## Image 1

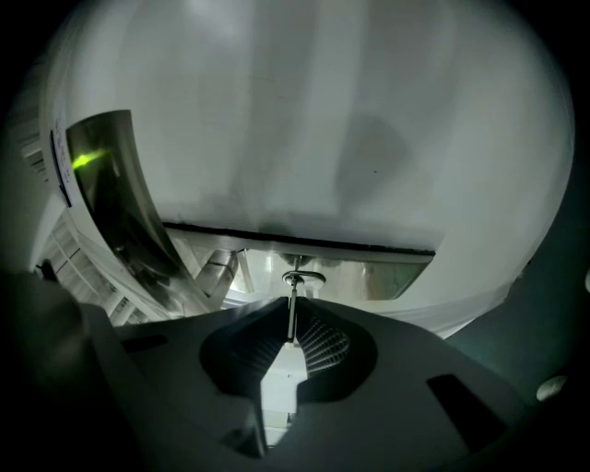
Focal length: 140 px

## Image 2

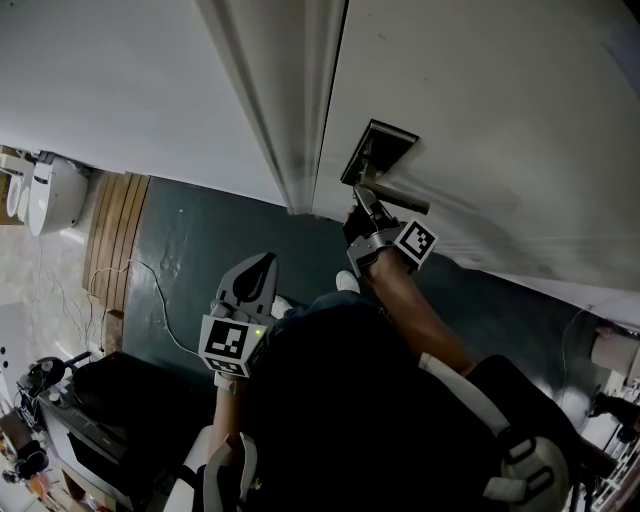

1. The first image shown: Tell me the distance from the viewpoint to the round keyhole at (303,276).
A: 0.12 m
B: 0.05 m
A
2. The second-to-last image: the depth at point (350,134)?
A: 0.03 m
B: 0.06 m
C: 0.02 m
B
